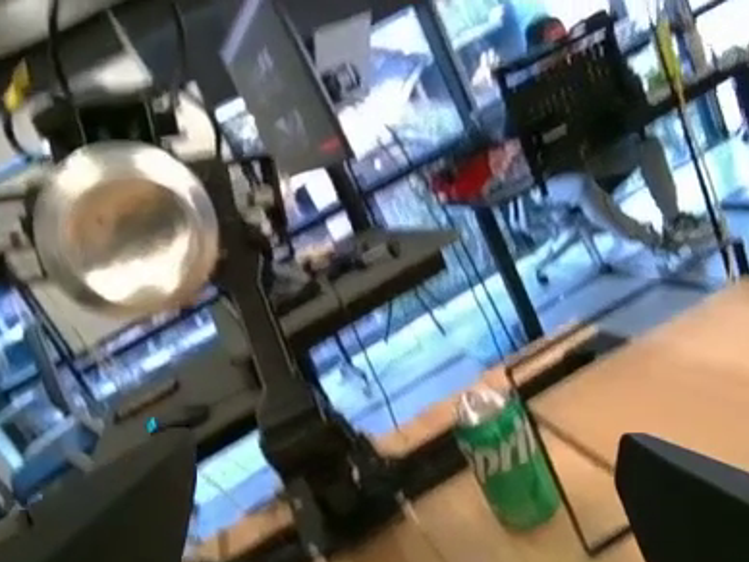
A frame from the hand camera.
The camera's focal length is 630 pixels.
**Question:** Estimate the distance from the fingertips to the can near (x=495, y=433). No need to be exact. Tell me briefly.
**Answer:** 43 cm from the fingertips.

